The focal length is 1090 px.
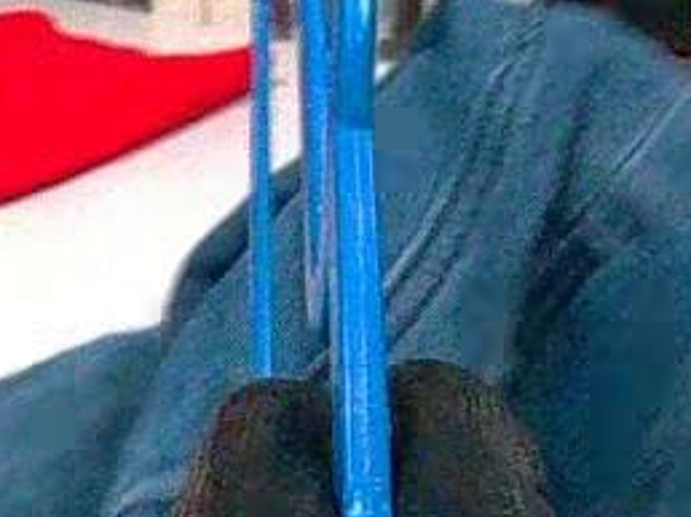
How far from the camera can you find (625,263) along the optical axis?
0.702ft

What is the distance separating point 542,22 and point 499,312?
7.2 centimetres

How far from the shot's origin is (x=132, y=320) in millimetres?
417

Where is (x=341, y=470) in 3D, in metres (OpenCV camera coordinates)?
(0.000, 0.015, 0.076)

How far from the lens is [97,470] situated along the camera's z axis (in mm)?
308

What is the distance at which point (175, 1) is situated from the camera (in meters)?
1.157

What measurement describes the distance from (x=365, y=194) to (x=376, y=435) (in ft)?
0.072

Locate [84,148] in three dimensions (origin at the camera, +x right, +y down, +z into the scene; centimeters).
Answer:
(-13.9, -5.8, 57.1)

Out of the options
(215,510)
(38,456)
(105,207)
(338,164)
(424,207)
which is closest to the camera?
(215,510)

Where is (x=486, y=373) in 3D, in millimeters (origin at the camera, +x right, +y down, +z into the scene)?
(25, 21, 198)

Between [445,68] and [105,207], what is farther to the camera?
[105,207]

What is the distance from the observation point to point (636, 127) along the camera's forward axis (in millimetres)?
228

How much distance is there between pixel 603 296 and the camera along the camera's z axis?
21.5 centimetres

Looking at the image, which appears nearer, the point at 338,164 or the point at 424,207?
the point at 338,164

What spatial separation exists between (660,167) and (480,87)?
39 mm

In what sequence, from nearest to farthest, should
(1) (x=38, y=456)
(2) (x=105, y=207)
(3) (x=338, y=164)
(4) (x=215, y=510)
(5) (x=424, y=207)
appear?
(4) (x=215, y=510) < (3) (x=338, y=164) < (5) (x=424, y=207) < (1) (x=38, y=456) < (2) (x=105, y=207)

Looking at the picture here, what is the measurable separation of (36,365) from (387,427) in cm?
30.7

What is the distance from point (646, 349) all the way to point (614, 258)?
0.021m

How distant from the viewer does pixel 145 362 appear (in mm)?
361

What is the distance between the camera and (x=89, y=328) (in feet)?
1.351

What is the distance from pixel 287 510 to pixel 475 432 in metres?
0.017

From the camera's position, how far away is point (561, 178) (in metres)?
0.217
